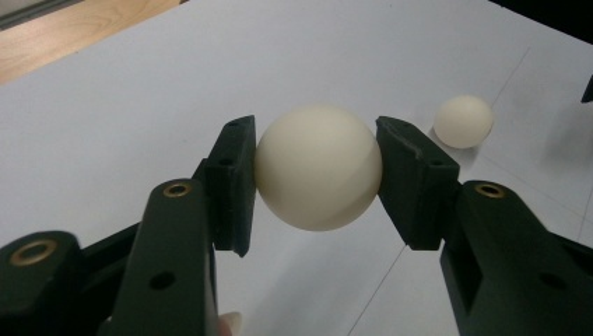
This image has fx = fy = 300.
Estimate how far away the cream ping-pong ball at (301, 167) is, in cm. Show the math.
True size ≈ 4.2 cm
Endpoints: (256, 167), (381, 167)
Size in pixels = 381 - 256 = 125 px
Depth = focal length × true size / size in pixels = 300 × 4.2 / 125 = 10.1 cm
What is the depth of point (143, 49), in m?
0.270
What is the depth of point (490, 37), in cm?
34.5
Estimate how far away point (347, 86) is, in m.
0.272
